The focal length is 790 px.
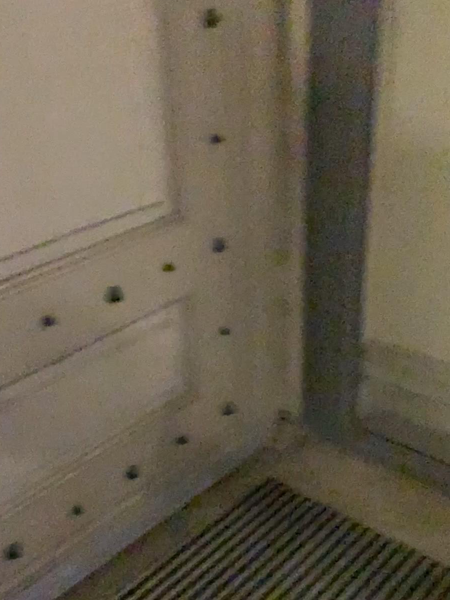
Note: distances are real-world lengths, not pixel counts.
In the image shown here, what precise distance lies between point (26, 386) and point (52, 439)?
0.55 ft

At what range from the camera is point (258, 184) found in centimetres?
203

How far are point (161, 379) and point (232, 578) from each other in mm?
524

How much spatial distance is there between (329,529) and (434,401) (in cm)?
57

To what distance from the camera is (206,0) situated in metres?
1.78

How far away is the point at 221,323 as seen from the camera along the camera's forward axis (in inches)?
82.9

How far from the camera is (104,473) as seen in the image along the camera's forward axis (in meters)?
1.94

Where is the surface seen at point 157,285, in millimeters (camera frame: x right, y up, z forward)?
(-163, 34, 1911)

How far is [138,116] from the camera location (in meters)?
1.74

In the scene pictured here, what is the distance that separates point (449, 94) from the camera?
6.88ft

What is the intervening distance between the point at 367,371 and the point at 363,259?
370 mm

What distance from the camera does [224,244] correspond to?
2028 millimetres

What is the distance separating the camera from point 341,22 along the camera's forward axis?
2.00 meters

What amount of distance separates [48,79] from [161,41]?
12.0 inches

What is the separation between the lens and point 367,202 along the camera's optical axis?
2358mm

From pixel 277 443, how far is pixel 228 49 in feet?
3.76

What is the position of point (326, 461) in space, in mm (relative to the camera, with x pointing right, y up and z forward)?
(300, -480, 2342)

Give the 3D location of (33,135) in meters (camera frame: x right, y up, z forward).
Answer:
(-0.37, 0.32, 1.55)

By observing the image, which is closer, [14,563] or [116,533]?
[14,563]
